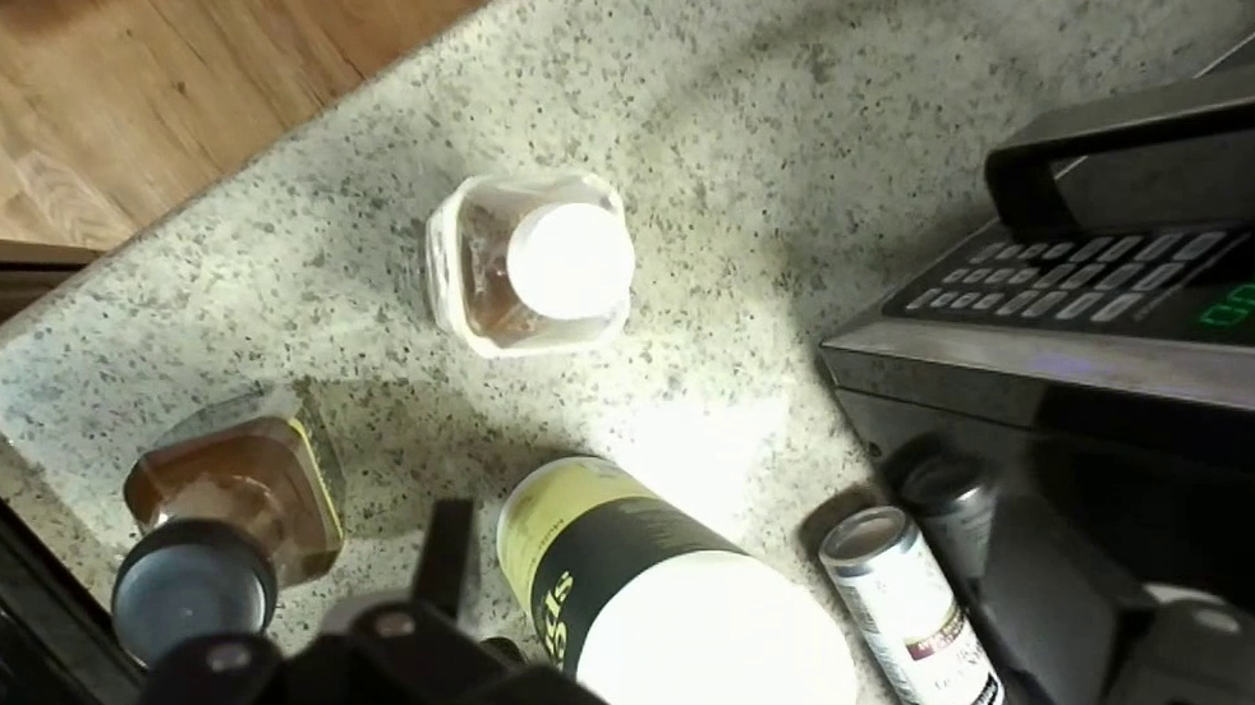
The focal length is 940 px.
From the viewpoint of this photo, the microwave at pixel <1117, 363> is 297 millimeters away.
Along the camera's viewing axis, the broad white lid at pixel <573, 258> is 247 millimeters out.
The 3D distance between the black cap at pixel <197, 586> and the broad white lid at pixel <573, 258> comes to 129 millimeters.
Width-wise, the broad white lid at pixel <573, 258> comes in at 34 millimeters.
